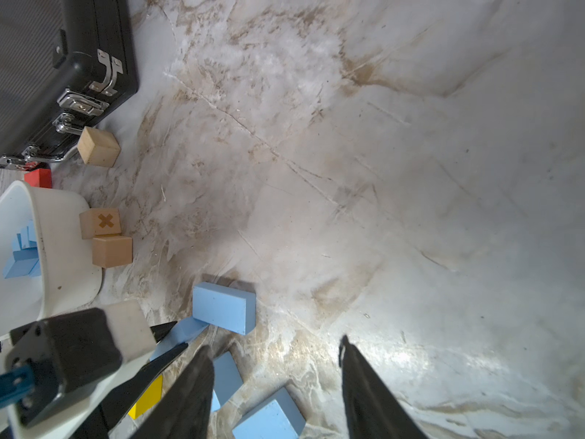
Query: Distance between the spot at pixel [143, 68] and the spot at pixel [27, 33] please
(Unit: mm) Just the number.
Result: 135
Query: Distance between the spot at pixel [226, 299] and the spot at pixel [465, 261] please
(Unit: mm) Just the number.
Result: 169
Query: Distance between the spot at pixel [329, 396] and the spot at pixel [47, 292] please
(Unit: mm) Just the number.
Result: 301
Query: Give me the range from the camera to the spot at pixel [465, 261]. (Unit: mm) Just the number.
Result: 147
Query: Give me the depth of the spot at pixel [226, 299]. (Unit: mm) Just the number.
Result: 204
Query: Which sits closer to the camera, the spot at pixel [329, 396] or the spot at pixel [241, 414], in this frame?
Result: spot at pixel [329, 396]
